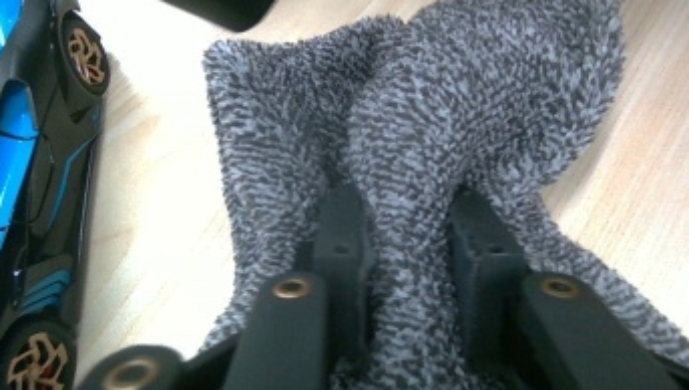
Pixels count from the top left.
Q1. How far is the surface at (477, 161) away from the surface at (79, 123)?
A1. 11.2 centimetres

Q2. Estimate how far from the lens the surface at (657, 296) is.
A2. 10.8 centimetres

Q3. How much is the distance from the surface at (103, 232) to the surface at (657, 296)?
A3. 15.1 centimetres

Q4. What's the front-to-back distance from the surface at (517, 264) to the surface at (477, 161), relative to the camera?
A4. 2.0 centimetres

